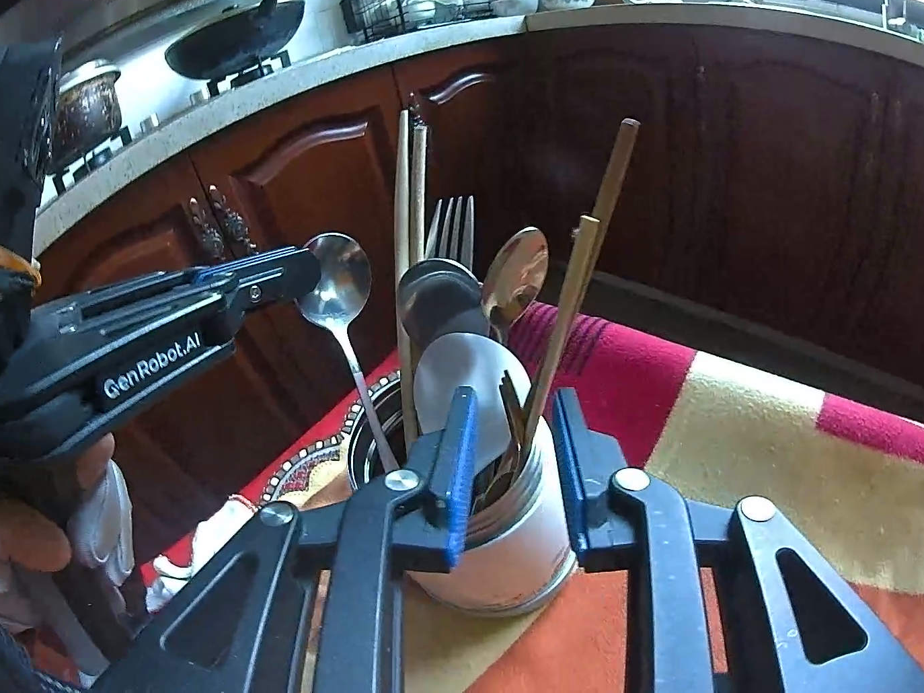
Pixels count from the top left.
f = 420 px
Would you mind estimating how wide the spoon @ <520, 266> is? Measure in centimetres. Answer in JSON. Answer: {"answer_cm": 2.3}
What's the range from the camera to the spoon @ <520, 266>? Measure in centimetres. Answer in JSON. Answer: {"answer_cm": 16.3}
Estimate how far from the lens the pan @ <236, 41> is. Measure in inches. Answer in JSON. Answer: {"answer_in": 21.7}
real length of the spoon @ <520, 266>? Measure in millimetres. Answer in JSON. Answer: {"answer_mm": 41}
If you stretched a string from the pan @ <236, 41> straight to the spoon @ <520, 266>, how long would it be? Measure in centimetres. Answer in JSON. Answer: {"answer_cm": 80.3}
